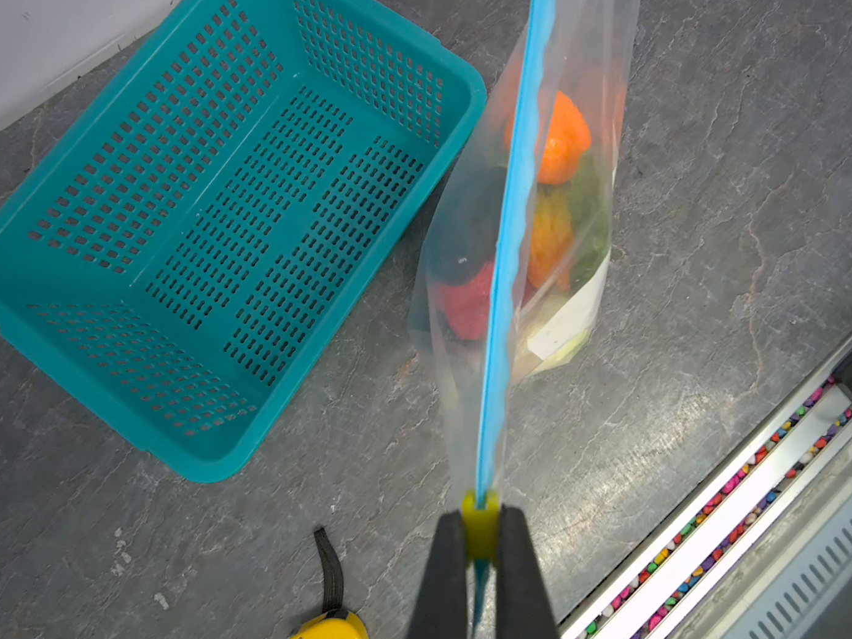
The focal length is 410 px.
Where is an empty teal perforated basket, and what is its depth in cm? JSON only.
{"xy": [219, 214], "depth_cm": 41.9}
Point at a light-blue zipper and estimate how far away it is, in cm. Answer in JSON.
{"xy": [512, 227], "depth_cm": 10.0}
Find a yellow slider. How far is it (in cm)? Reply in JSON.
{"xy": [480, 518], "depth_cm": 8.9}
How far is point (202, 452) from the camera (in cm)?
28.5
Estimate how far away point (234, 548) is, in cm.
36.5
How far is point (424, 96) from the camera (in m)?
0.374
